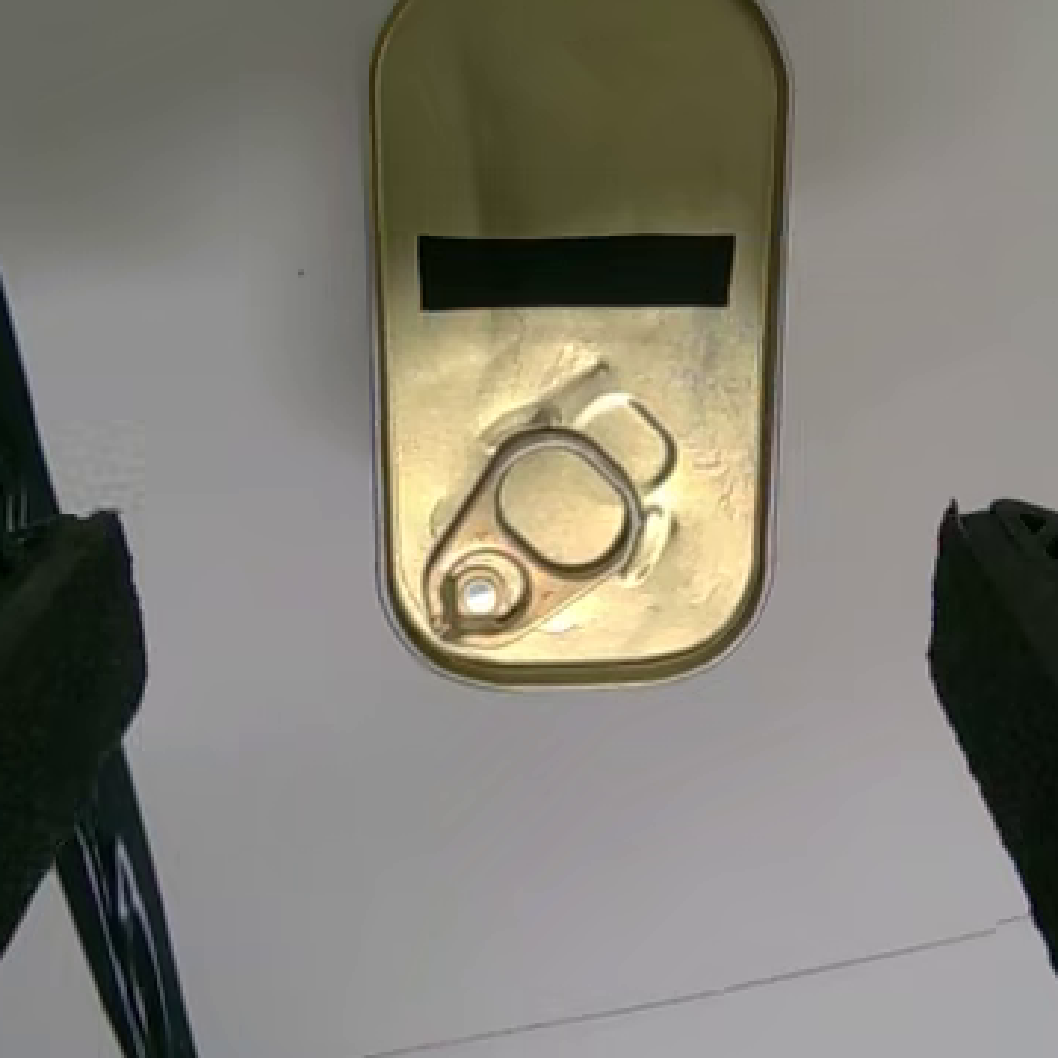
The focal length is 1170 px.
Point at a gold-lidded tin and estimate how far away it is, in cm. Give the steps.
Position in the image: (580, 143)
Endpoints: (373, 316), (781, 325)
Size in the image = sqrt((781 - 373)**2 + (325 - 316)**2) = 408 px
Actual size ~ 5.7 cm
Distance from the camera = focal length * actual size / size in the image = 1170 * 5.7 / 408 = 16.3 cm
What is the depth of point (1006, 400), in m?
0.223
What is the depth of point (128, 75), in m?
0.188
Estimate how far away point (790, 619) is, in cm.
22.7
